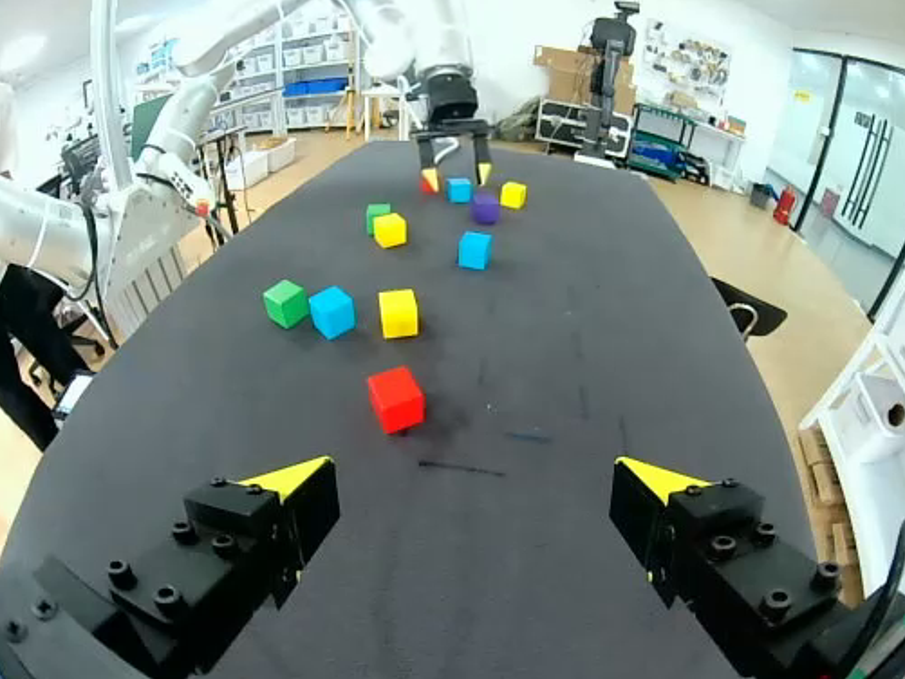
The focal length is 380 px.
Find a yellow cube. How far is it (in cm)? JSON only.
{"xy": [398, 306], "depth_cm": 31.7}
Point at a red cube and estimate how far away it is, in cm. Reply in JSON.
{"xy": [394, 392], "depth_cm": 24.7}
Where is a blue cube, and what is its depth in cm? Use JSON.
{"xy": [335, 315], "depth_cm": 30.9}
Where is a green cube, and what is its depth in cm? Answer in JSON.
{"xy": [286, 302], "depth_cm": 30.9}
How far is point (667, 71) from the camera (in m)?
3.372
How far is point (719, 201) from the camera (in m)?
3.380
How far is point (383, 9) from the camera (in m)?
0.435
